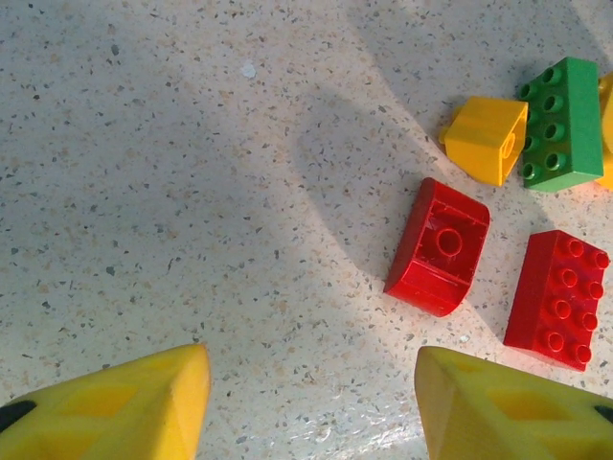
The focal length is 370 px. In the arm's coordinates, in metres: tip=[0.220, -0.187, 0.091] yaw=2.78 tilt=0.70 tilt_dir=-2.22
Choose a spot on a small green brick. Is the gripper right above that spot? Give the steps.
Small green brick: pixel (562, 150)
Where the gripper would land: (270, 337)
Error right in the picture ≈ 0.142 m
Error up in the picture ≈ 0.091 m
Picture right, in the arm's axes = (cos(yaw), sin(yaw)) = (cos(2.78), sin(2.78)) = (-0.935, 0.354)
Picture up, in the arm's axes = (-sin(yaw), cos(yaw)) = (-0.354, -0.935)
Move = error right × picture right + error up × picture up = 0.142 × (-0.935, 0.354) + 0.091 × (-0.354, -0.935) = (-0.165, -0.035) m
New position = tip + move = (0.220, -0.187) + (-0.165, -0.035) = (0.055, -0.222) m
Length of the move = √((-0.165)² + (-0.035)²) = 0.169 m
Lined up (within 0.02 m)? 0.169 ≥ 0.02, so no
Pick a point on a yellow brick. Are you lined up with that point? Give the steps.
Yellow brick: pixel (484, 139)
Where the gripper would land: (270, 337)
Error right in the picture ≈ 0.098 m
Error up in the picture ≈ 0.094 m
Picture right, in the arm's axes = (cos(yaw), sin(yaw)) = (cos(2.78), sin(2.78)) = (-0.935, 0.354)
Picture up, in the arm's axes = (-sin(yaw), cos(yaw)) = (-0.354, -0.935)
Move = error right × picture right + error up × picture up = 0.098 × (-0.935, 0.354) + 0.094 × (-0.354, -0.935) = (-0.125, -0.053) m
New position = tip + move = (0.220, -0.187) + (-0.125, -0.053) = (0.095, -0.240) m
Length of the move = √((-0.125)² + (-0.053)²) = 0.136 m
Lined up (within 0.02 m)? 0.136 ≥ 0.02, so no
